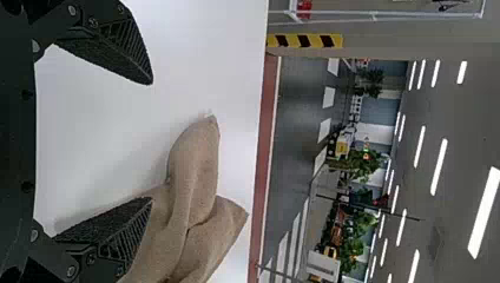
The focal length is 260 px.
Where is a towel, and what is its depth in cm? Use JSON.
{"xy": [195, 189], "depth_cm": 35.8}
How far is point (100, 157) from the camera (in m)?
0.287
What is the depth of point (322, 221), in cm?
909.9
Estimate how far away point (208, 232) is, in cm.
34.2
